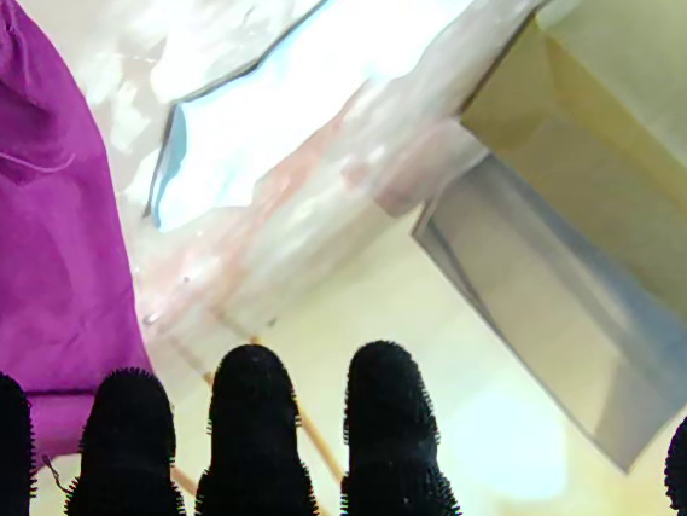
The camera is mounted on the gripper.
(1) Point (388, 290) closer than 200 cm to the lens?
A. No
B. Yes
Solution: B
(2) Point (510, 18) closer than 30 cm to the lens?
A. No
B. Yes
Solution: A
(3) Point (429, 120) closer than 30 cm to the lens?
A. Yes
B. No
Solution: B
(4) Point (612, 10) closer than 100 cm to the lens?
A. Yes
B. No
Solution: A
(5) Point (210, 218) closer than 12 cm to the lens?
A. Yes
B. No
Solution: B
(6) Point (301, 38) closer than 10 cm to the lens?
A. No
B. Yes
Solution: A
